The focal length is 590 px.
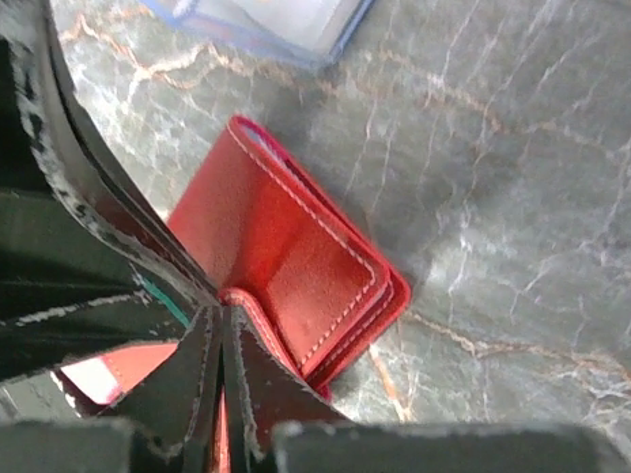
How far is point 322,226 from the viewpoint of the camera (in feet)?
0.543

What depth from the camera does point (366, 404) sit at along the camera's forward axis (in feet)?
0.579

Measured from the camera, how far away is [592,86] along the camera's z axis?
144 millimetres

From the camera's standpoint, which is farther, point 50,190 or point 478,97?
point 478,97

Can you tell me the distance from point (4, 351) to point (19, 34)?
0.302 feet

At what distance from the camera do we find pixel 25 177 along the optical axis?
0.103 meters

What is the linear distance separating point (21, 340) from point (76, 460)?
0.418 feet

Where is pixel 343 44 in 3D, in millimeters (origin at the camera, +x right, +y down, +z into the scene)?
(7, -55, 173)

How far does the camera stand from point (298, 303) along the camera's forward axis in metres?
0.170

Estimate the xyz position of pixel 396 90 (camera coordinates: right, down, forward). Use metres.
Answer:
(0.022, -0.041, 0.169)

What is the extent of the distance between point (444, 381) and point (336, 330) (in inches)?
1.24

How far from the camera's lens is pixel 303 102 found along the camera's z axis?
18.5cm

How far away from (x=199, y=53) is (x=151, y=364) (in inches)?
4.72

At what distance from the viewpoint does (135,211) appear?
137 mm

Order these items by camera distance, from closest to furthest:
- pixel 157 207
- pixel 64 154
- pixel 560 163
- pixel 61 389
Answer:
pixel 64 154 → pixel 560 163 → pixel 157 207 → pixel 61 389

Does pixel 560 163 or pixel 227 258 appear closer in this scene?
pixel 560 163

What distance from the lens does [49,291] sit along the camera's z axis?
0.436 ft

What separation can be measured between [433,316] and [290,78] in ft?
0.278

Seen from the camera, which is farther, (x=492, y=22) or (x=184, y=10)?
(x=492, y=22)

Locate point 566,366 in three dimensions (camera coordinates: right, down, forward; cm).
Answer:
(5.9, 3.1, 14.8)

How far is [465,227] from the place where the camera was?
160 millimetres

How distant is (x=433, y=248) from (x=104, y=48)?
0.527 ft

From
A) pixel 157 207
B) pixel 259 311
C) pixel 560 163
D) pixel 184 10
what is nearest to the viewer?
pixel 184 10
